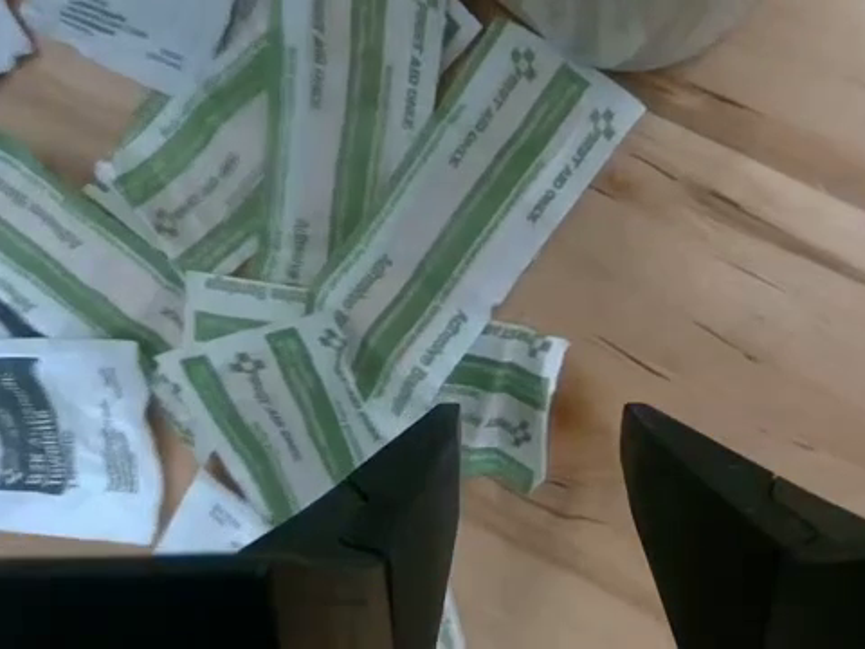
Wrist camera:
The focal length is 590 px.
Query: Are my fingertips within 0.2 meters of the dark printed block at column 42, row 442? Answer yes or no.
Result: Yes
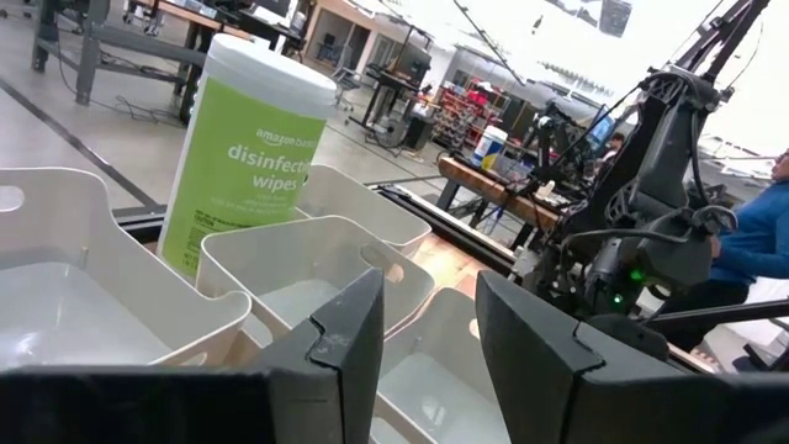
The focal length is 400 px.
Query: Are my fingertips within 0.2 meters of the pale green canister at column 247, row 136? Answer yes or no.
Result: No
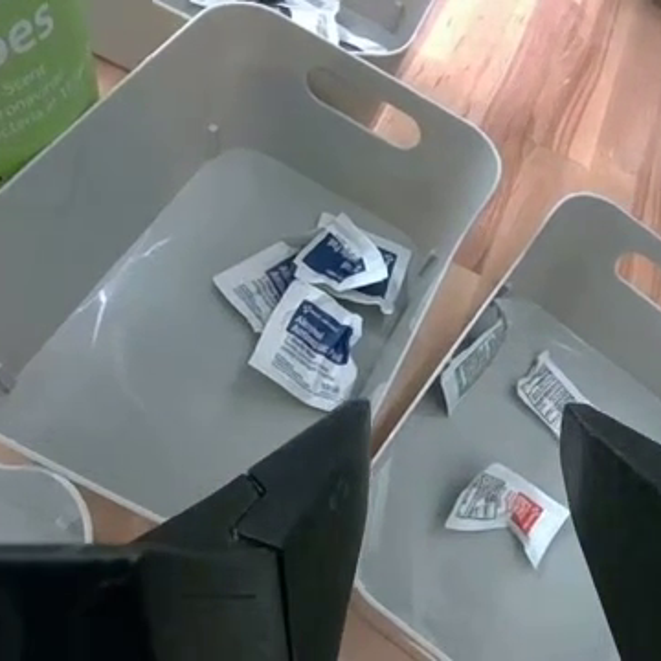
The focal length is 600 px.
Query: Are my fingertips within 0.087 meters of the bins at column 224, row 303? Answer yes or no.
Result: No
